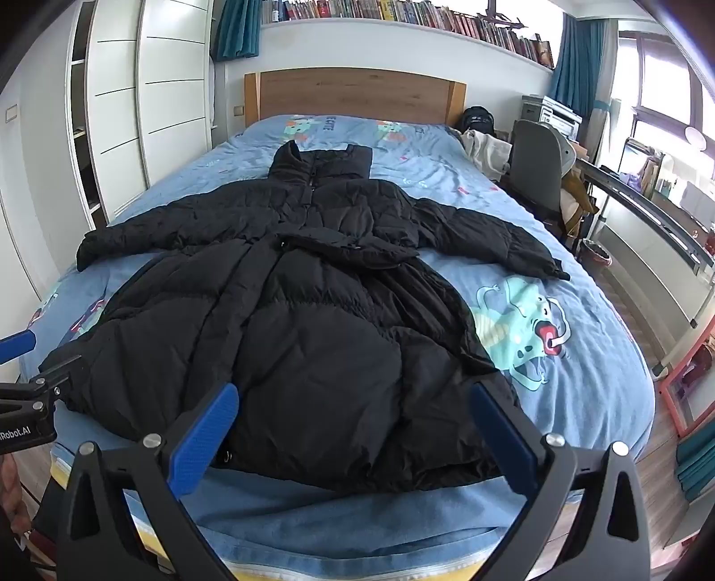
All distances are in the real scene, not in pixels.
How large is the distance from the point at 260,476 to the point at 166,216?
55.9 cm

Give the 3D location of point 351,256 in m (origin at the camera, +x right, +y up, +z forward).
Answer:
(-0.004, 0.056, 0.341)

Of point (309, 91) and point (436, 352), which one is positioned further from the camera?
point (309, 91)

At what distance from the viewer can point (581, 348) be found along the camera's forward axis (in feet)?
1.089

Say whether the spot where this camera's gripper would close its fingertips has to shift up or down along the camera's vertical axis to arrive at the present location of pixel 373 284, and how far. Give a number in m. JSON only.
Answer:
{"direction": "up", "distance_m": 0.057}

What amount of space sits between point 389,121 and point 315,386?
75.34 inches

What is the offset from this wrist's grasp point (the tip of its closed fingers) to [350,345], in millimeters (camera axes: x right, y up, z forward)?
(-4, -4, 123)

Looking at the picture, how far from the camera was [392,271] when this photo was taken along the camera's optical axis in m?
0.355

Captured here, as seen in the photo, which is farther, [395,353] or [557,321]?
[557,321]

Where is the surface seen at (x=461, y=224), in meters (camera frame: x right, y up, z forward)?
(0.208, 0.149, 0.487)

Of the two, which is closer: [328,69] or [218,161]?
[218,161]

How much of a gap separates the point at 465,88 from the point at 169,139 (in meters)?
1.933

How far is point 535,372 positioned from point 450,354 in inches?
5.73

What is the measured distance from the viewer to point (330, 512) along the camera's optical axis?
0.648 feet

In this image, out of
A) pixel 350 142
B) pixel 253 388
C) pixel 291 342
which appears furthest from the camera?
pixel 350 142

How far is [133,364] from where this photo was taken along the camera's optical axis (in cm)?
21.8

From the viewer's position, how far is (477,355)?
267 mm

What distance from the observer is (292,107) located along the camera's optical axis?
1549 millimetres

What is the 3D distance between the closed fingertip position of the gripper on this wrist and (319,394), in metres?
0.091

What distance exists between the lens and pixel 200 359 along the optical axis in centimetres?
22.7

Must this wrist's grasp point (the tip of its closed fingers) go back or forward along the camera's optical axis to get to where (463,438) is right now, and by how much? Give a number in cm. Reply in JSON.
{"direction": "forward", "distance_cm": 4.5}

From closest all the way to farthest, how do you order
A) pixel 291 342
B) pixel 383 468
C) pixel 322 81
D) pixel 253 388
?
pixel 383 468 → pixel 253 388 → pixel 291 342 → pixel 322 81

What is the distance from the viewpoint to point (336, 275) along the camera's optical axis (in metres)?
0.322

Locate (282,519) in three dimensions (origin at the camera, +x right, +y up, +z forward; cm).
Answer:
(-6.6, -20.1, 18.7)

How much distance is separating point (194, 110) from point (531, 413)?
6.936ft

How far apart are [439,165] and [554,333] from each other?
3.141ft

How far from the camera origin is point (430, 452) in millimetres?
171
